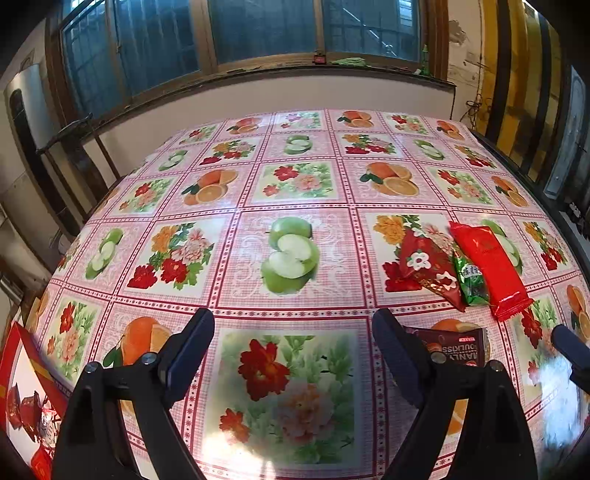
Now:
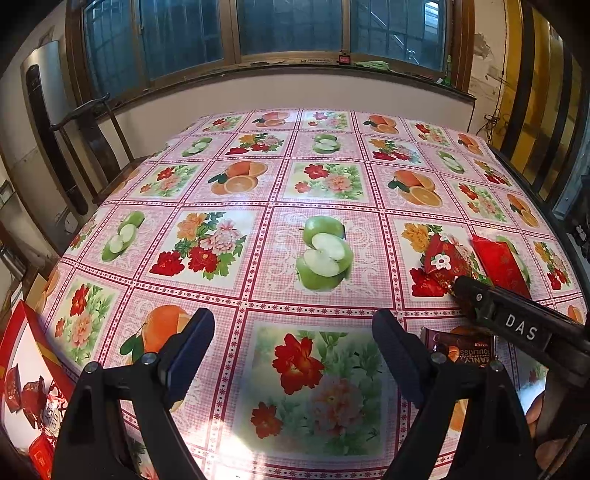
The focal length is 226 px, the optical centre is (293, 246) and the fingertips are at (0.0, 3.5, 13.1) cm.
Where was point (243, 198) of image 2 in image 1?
[213, 207]
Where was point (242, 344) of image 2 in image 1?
[209, 351]
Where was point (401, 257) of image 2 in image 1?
[372, 252]
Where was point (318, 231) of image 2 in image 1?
[284, 233]
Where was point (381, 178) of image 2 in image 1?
[353, 172]
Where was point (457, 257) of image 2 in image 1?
[435, 247]
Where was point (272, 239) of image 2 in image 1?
[238, 244]
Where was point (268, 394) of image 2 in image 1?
[234, 401]
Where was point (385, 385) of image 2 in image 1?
[357, 390]
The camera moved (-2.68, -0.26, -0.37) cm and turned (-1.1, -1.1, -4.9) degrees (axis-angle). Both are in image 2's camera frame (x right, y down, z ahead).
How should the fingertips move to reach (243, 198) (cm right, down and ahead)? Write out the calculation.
Same point in image 1: (213, 207)
Lens distortion: too large to triangulate
Depth by eye ≈ 25.5 cm
Right of the camera ≈ -5.8 cm
Down from the camera ≈ -5.7 cm
From the fingertips = (right, down, depth) - fingertips = (-5.8, -5.7, 25.5) - (0.0, 3.5, 13.1) = (-5.8, -9.2, 12.4) cm
Between the fingers? no
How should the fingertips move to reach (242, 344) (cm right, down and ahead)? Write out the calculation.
Same point in image 1: (209, 351)
Lens distortion: too large to triangulate
Depth by eye ≈ 14.6 cm
Right of the camera ≈ -3.5 cm
Down from the camera ≈ 6.9 cm
From the fingertips = (right, down, depth) - fingertips = (-3.5, 6.9, 14.6) - (0.0, 3.5, 13.1) = (-3.5, 3.4, 1.5) cm
Between the fingers? no
